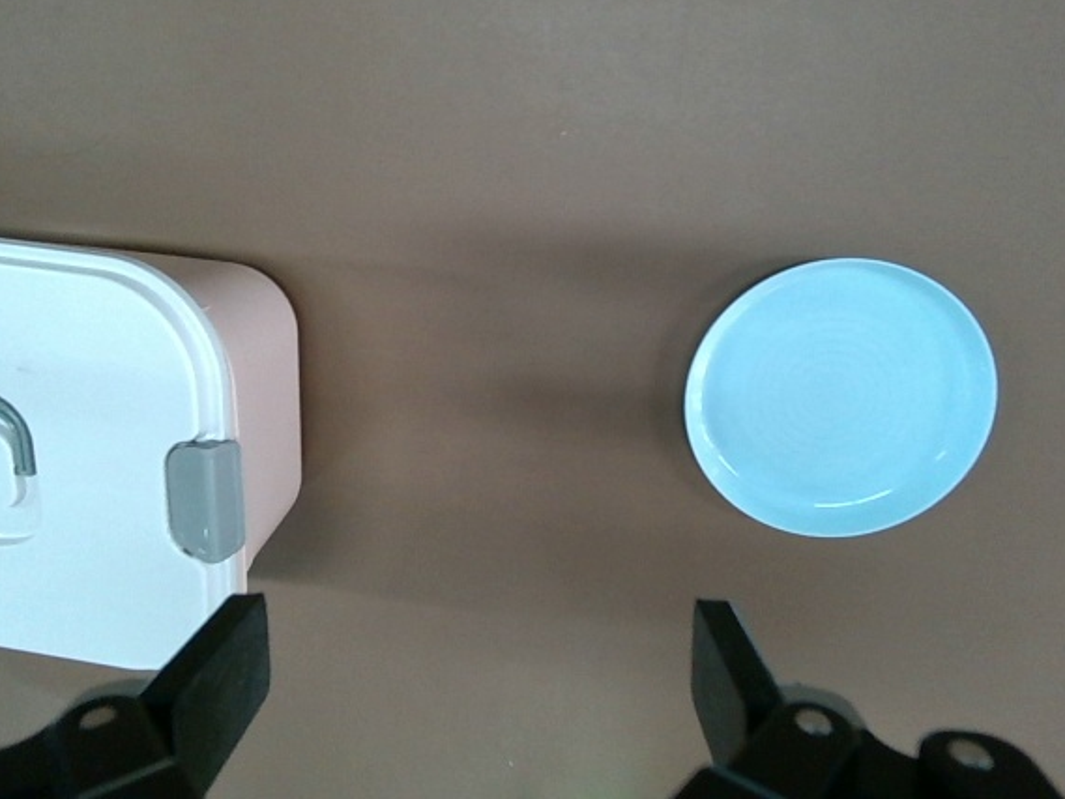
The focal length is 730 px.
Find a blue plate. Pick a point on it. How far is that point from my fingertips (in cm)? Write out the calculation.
Where the fingertips would meet: pixel (486, 616), depth ≈ 16.4 cm
Blue plate: pixel (839, 401), depth ≈ 46.3 cm
Forward = object depth - fingertip depth = 46.3 - 16.4 = 29.9 cm
Right of the fingertips ≈ 20.6 cm
Down from the fingertips ≈ -2.9 cm
Total distance = sqrt(forward^2 + right^2 + down^2) = sqrt(29.9^2 + 20.6^2 + (-2.9)^2) = 36.4 cm
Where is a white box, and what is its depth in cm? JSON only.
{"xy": [115, 406], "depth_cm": 36.3}
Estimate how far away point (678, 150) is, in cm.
43.6
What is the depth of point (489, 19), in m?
0.429
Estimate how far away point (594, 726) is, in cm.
57.0
